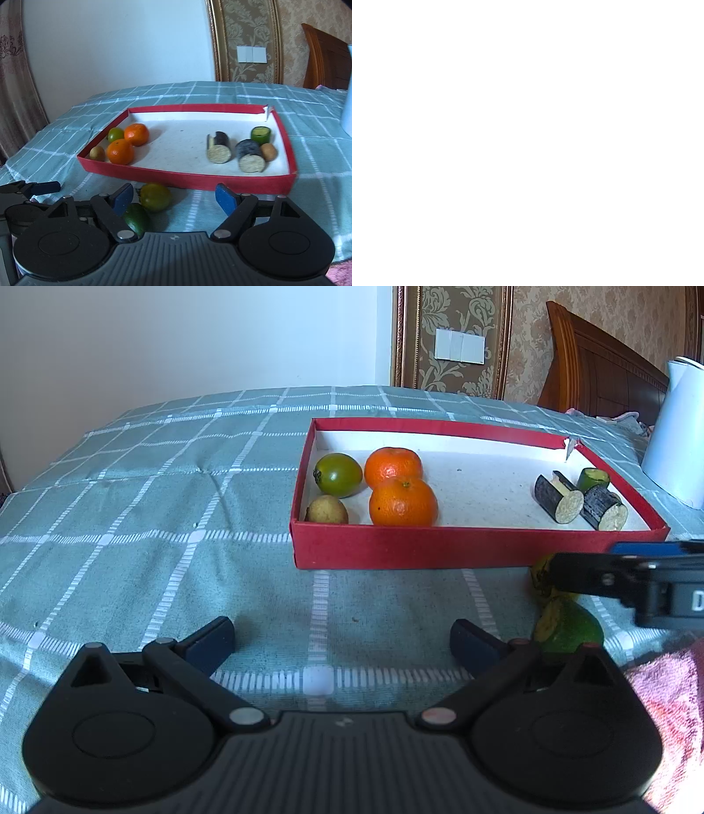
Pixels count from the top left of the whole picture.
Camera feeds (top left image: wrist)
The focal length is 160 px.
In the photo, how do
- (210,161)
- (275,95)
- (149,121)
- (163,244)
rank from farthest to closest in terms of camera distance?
1. (275,95)
2. (149,121)
3. (210,161)
4. (163,244)

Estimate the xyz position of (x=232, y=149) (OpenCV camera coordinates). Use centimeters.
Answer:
(9.1, 0.4, 24.6)

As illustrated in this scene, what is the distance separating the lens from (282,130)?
0.707 ft

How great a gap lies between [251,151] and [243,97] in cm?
29.7

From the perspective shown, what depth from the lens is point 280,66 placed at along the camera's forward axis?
2.342 feet

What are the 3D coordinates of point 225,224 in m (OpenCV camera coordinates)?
(0.022, 0.033, 0.063)

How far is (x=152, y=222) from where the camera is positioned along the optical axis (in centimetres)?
16.6

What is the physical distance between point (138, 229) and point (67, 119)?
55.5 cm

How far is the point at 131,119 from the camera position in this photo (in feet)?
1.250

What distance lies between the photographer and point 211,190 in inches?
7.35

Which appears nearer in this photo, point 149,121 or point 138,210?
point 138,210

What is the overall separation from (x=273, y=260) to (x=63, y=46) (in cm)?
123.2

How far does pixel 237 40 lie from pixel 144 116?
669 millimetres

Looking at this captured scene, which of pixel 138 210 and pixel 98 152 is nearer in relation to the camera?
pixel 138 210

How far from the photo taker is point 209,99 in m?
0.446

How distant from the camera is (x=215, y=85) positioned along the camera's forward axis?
54.6 centimetres

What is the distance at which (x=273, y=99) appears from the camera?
1.303 feet
